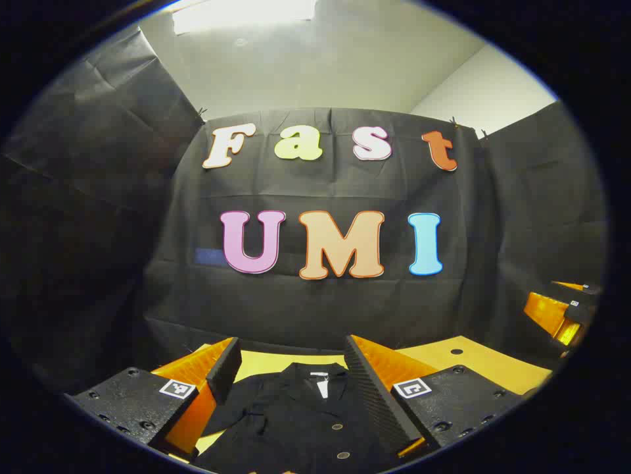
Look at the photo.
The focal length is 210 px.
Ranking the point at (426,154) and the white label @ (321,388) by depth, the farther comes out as the point at (426,154).
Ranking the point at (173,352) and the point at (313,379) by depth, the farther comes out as the point at (173,352).
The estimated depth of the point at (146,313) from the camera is 0.68 metres.
